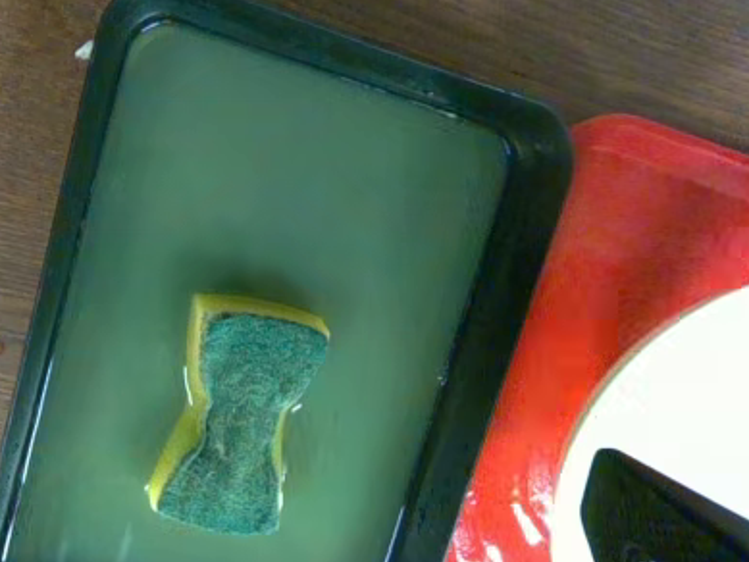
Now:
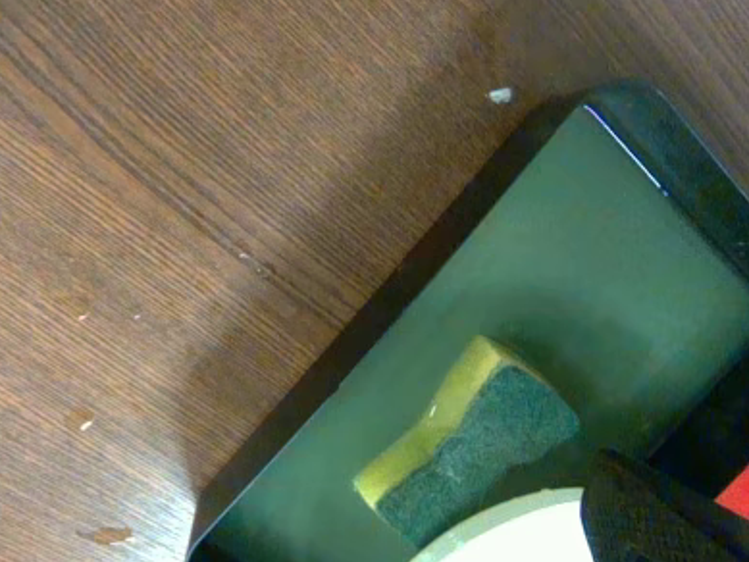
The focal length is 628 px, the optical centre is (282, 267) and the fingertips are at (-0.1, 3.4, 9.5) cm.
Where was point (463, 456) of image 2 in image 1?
[222, 422]
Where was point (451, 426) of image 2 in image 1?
[205, 397]
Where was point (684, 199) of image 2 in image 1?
[326, 65]
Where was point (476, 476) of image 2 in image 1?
[238, 438]
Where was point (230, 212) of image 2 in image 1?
out of view
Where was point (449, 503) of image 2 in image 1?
[226, 477]
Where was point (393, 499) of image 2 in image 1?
[171, 493]
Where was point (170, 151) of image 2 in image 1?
out of view
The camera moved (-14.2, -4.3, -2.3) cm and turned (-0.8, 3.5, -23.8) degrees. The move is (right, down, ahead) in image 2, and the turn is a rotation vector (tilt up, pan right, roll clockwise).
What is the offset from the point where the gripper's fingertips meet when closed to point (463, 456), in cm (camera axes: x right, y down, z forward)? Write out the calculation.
Match in image 1: (222, 422)
Lens distortion: small
Corrected for the turn = (222, 422) rotated by (0.8, -3.5, 23.8) degrees = (128, 369)
Shift in x = 128 − 463 = -335 px
Pixels from centre = 128 − 282 = -154 px
Depth = (focal length × move right − pixels from centre × move ahead) ÷ shift = (628 × (-14.2) − (-154) × (-2.3)) ÷ (-335) = (-8917.6 − 354.2) ÷ (-335) = -9271.8 ÷ (-335) = 27.7 cm
Right of the camera = (x − centre x) × depth ÷ focal length = (463 − 282) × 27.7 ÷ 628 = 8.0 cm
Down from the camera = (y − centre y) × depth ÷ focal length = (456 − 267) × 27.7 ÷ 628 = 8.3 cm
Offset = (right, down, depth) − fingertips = (8.0, 8.3, 27.7) − (-0.1, 3.4, 9.5) = (8.1, 4.9, 18.2) cm
Would closing now pinch that exact spot? no
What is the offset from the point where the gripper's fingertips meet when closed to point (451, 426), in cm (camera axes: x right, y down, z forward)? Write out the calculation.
Match in image 1: (205, 397)
Lens distortion: small
Corrected for the turn = (205, 397) rotated by (0.8, -3.5, 23.8) degrees = (122, 339)
Shift in x = 122 − 451 = -329 px
Pixels from centre = 122 − 282 = -160 px
Depth = (focal length × move right − pixels from centre × move ahead) ÷ shift = (628 × (-14.2) − (-160) × (-2.3)) ÷ (-329) = (-8917.6 − 368) ÷ (-329) = -9285.6 ÷ (-329) = 28.2 cm
Right of the camera = (x − centre x) × depth ÷ focal length = (451 − 282) × 28.2 ÷ 628 = 7.6 cm
Down from the camera = (y − centre y) × depth ÷ focal length = (426 − 267) × 28.2 ÷ 628 = 7.1 cm
Offset = (right, down, depth) − fingertips = (7.6, 7.1, 28.2) − (-0.1, 3.4, 9.5) = (7.7, 3.7, 18.7) cm
Would closing now pinch that exact spot? no
